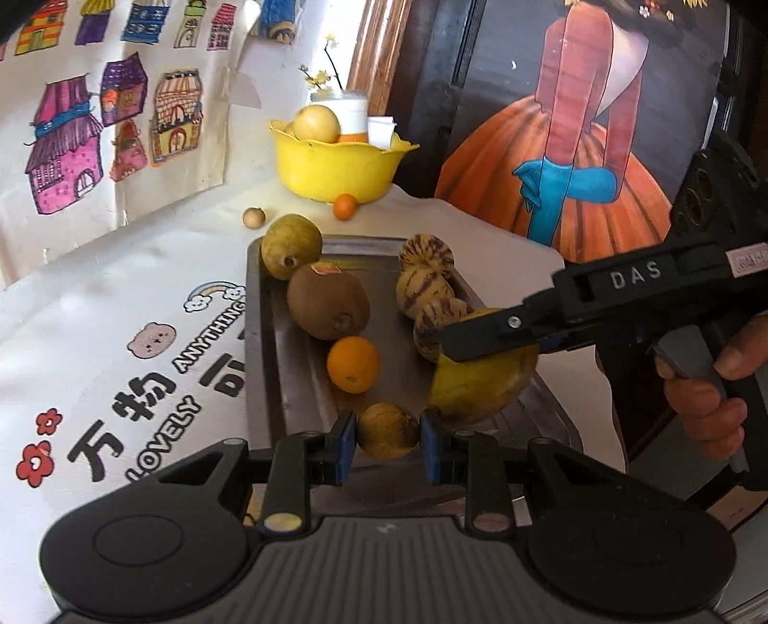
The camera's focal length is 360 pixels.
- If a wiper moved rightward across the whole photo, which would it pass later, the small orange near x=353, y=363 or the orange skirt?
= the orange skirt
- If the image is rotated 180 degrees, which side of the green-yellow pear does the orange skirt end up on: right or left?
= left
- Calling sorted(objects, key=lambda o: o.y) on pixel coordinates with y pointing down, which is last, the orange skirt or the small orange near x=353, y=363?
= the small orange
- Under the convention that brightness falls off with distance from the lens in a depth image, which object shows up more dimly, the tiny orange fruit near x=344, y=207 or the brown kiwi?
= the tiny orange fruit
